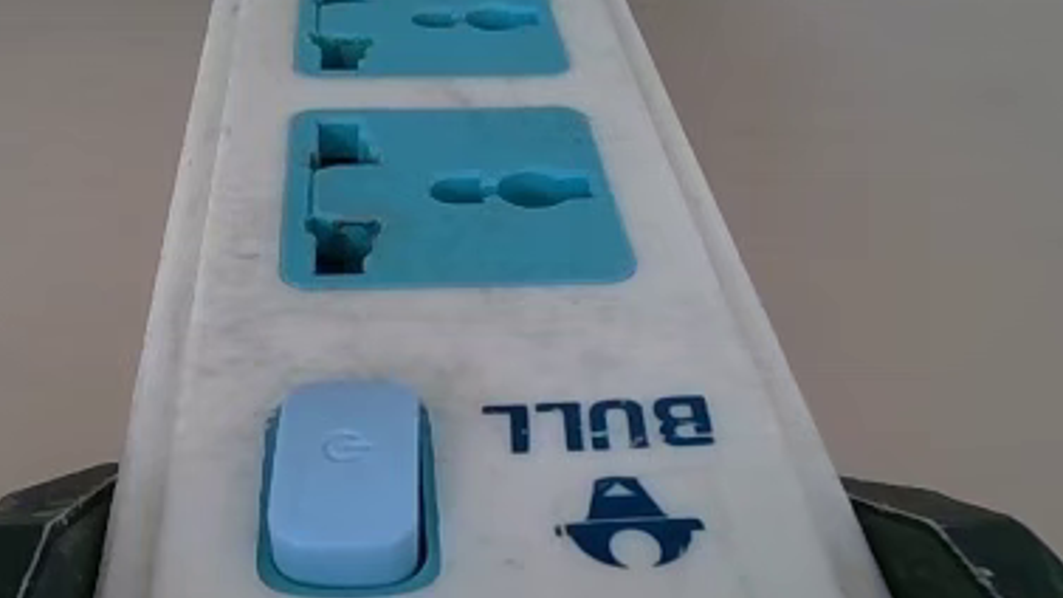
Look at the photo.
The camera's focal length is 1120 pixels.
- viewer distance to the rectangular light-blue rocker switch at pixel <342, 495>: 3 inches
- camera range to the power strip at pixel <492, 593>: 3 inches
